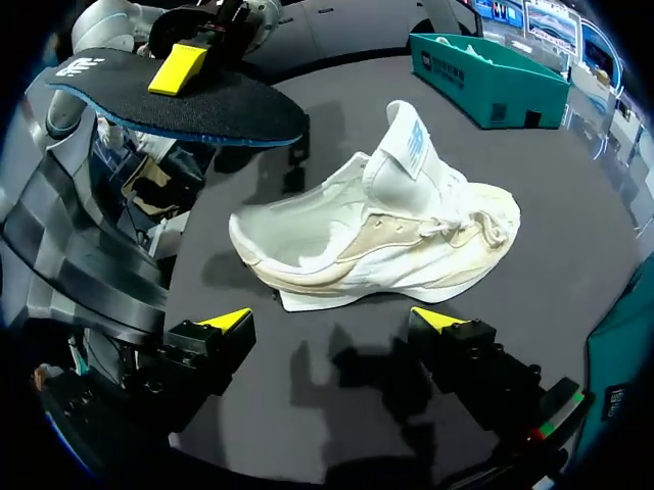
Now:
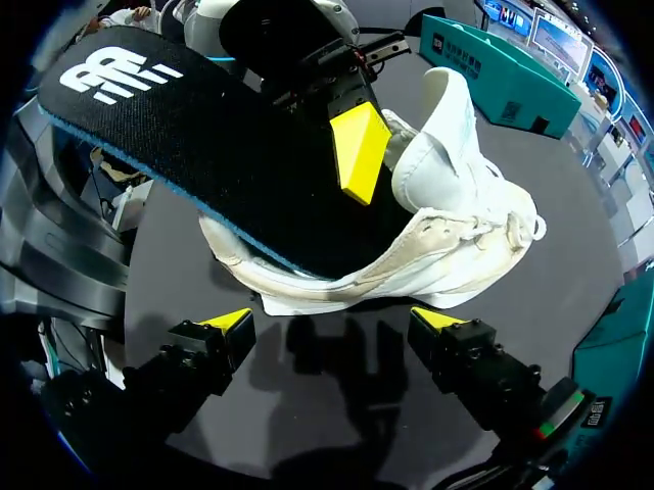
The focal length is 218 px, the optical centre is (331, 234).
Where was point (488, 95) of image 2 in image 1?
[475, 102]
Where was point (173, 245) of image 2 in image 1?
[210, 264]
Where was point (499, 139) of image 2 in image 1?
[488, 142]
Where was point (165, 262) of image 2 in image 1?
[203, 278]
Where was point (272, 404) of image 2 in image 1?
[288, 389]
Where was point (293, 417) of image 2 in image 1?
[305, 400]
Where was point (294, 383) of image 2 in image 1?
[307, 368]
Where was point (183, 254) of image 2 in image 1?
[219, 271]
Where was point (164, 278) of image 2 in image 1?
[202, 290]
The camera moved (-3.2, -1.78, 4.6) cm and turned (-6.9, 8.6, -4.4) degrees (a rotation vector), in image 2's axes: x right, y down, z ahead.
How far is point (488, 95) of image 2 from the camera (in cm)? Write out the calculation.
Same point in image 1: (475, 102)
Lens distortion: too large to triangulate
Depth by eye ≈ 25.2 cm
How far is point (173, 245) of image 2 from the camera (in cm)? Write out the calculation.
Same point in image 1: (210, 264)
Lens distortion: too large to triangulate
Depth by eye ≈ 22.2 cm
